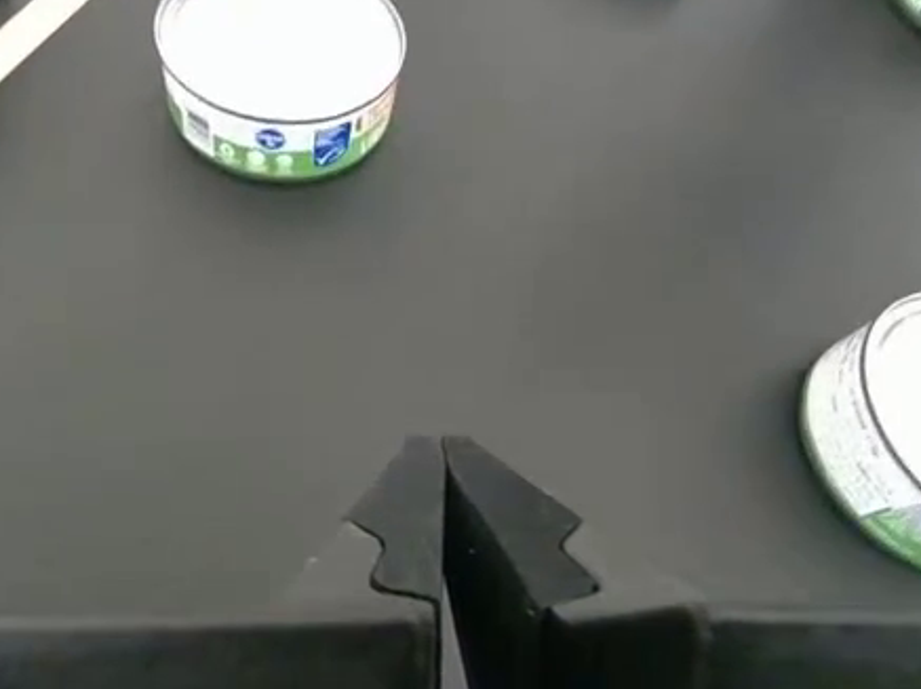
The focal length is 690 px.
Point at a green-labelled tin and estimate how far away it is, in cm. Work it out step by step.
Pixel: (279, 34)
Edges: (165, 72), (399, 72)
Size in pixels = 399 - 165 = 234 px
True size ≈ 7.7 cm
Distance = focal length × true size / size in pixels = 690 × 7.7 / 234 = 22.7 cm
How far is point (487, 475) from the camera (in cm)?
8.9
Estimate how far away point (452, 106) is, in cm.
27.3
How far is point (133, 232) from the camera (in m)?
0.226
